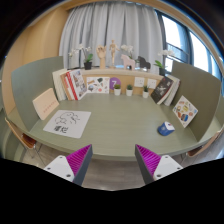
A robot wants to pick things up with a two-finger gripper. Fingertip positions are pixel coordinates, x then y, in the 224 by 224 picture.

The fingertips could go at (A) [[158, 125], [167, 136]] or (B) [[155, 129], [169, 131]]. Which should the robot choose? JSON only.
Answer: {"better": "A", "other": "finger_hits_object"}

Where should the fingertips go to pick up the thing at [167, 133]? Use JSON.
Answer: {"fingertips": [[161, 124], [169, 135]]}

